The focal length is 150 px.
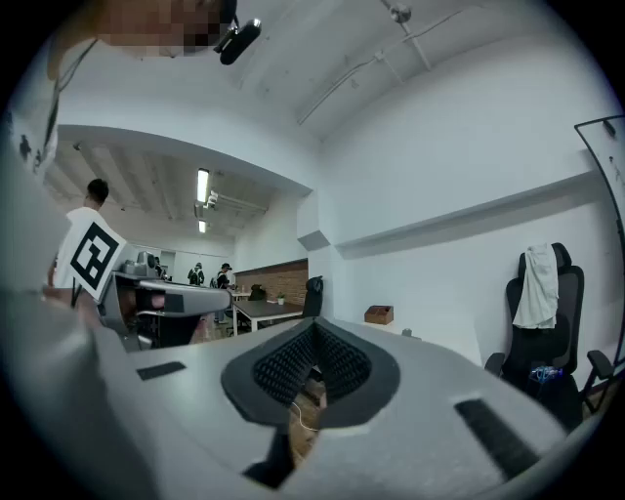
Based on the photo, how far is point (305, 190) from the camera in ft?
5.58

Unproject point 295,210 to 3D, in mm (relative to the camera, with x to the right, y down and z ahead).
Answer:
(-302, -600, 2374)

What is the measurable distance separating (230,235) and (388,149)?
246.72 inches

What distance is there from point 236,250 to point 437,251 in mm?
6131

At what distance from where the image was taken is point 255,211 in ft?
12.13

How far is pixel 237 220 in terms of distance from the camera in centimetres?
460.1

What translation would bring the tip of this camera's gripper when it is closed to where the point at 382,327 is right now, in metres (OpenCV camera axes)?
(0.520, 0.552, 0.857)

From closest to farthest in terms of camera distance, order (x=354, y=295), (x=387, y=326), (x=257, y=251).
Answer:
(x=387, y=326)
(x=354, y=295)
(x=257, y=251)

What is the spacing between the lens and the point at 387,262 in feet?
4.04

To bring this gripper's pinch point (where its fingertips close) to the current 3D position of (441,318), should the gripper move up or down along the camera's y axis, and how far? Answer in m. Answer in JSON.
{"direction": "down", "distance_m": 0.470}

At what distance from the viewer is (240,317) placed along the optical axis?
8.459ft

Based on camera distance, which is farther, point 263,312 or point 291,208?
point 291,208

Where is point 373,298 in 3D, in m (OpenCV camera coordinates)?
(0.555, 0.478, 1.271)

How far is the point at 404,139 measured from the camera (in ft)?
3.34

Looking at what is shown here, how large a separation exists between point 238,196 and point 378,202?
3461mm

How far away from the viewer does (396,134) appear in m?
1.08

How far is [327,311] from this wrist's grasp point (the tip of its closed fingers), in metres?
1.44

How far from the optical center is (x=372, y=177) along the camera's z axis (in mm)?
1264

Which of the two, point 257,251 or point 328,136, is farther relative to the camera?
point 257,251

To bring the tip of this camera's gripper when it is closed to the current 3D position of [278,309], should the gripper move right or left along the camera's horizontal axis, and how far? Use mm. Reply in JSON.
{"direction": "left", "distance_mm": 448}

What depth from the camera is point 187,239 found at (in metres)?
4.65

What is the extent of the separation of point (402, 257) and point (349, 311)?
0.77 m

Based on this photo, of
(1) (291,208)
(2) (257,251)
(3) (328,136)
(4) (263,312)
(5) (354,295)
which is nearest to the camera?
(5) (354,295)

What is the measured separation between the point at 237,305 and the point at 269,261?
42.69 inches

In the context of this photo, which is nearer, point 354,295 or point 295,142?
point 354,295

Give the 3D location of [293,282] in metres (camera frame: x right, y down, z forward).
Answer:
(-0.323, 0.573, 2.296)

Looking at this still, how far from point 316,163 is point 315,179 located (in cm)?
29.6
